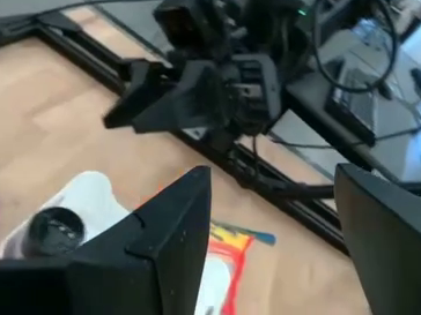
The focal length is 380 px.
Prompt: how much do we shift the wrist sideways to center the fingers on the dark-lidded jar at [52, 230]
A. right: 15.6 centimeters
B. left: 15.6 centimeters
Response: B

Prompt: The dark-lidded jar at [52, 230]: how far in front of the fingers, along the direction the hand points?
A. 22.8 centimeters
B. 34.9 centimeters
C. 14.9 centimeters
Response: C

